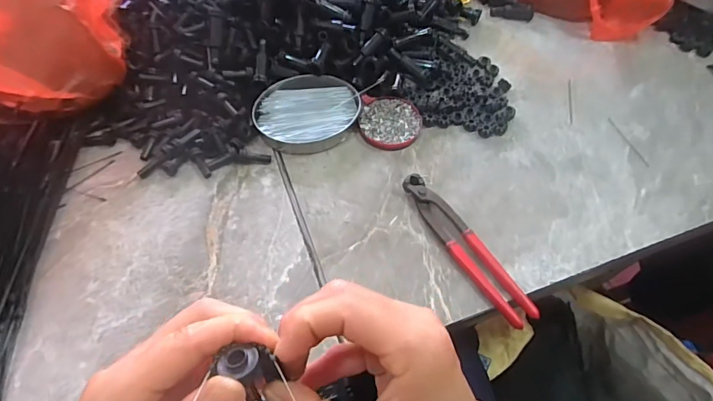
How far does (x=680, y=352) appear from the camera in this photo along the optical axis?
0.566 m

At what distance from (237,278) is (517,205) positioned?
1.088 feet

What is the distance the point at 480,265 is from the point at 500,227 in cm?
6.2

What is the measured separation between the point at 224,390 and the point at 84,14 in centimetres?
49.8

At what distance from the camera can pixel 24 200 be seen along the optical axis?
47.1 centimetres

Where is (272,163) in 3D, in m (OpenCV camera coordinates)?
(-0.104, -0.046, 0.536)

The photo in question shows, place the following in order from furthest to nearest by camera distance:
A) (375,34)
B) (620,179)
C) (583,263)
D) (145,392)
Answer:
(375,34), (620,179), (583,263), (145,392)

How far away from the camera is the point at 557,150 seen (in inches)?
21.92

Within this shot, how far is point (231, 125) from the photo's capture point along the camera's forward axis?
53.6 centimetres

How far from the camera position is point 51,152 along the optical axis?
1.665ft

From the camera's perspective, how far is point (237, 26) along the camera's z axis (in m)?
0.573

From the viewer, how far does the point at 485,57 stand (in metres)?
0.630

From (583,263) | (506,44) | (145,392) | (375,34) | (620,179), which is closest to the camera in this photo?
(145,392)

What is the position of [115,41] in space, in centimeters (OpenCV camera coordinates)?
(-29.9, -19.7, 53.8)

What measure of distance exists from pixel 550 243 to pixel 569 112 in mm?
212

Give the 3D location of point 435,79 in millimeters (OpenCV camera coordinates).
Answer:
(110, -168, 600)

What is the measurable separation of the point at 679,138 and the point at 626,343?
1.021 ft

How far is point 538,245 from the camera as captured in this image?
0.488 meters

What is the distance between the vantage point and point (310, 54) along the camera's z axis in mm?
582

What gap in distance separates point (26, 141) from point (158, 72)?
0.171 metres

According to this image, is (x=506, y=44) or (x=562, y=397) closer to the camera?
(x=562, y=397)

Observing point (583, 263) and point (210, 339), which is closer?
point (210, 339)
